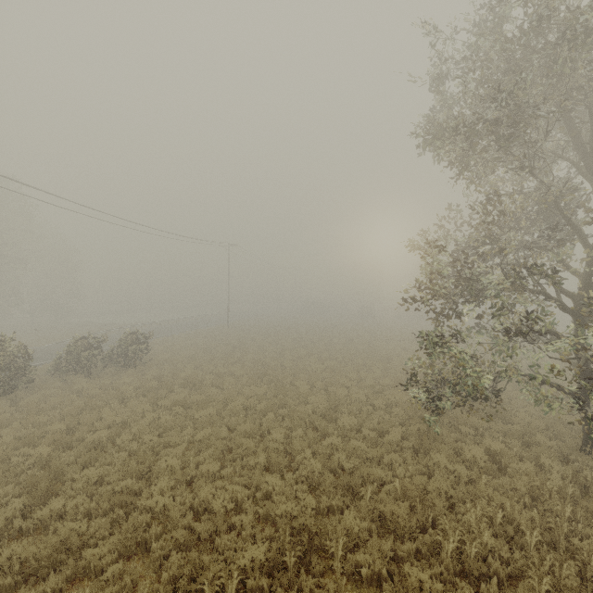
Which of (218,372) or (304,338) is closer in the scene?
(218,372)

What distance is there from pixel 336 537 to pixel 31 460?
9.42m

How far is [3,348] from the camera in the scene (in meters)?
14.5

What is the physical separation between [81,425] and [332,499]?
9941mm

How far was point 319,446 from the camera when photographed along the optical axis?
9688 mm

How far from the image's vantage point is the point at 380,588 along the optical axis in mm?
5531

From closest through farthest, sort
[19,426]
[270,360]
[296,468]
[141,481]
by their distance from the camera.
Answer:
[141,481] → [296,468] → [19,426] → [270,360]

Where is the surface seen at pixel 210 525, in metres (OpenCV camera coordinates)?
(-1.96, 5.25, 6.79)

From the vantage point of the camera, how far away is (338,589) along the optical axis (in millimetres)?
5477

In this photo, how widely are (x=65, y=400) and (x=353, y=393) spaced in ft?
44.8

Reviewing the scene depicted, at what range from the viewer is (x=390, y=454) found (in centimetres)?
897

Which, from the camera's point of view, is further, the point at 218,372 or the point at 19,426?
the point at 218,372

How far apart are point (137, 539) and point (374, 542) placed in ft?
15.9

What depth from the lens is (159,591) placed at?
542 cm

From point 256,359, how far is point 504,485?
17608 millimetres

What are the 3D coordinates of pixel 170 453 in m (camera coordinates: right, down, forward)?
(-4.10, 5.09, 9.60)

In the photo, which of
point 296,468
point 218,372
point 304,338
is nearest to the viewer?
point 296,468

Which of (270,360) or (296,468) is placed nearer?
(296,468)

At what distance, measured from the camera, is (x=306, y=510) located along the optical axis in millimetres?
6949

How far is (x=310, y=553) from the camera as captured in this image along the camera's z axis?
233 inches

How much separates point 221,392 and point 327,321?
34.3 meters

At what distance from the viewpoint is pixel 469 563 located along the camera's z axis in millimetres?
5828
